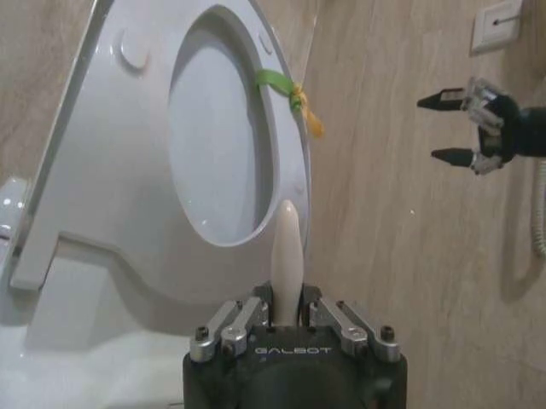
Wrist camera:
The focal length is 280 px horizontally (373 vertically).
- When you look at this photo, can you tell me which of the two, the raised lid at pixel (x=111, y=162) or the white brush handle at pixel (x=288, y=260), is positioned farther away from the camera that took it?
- The raised lid.
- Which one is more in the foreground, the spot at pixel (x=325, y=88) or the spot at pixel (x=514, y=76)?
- The spot at pixel (x=514, y=76).
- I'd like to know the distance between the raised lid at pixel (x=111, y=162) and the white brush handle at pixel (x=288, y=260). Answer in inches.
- Around 8.6 inches.
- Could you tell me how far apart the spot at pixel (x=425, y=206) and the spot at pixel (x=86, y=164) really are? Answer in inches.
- Around 27.6 inches.
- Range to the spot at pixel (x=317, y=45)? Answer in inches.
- Around 42.7 inches.
